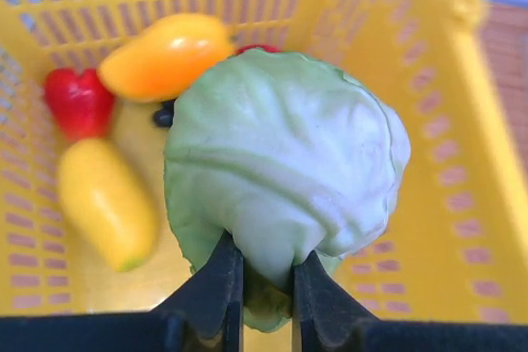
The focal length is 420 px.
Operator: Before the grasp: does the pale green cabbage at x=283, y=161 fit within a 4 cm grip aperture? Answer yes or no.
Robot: No.
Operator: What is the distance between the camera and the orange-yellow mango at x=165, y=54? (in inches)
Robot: Maybe 13.6 in.
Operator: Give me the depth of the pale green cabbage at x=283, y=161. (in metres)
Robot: 0.117 m, roughly.
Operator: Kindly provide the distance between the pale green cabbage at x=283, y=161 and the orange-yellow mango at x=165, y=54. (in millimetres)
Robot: About 268 mm apart.
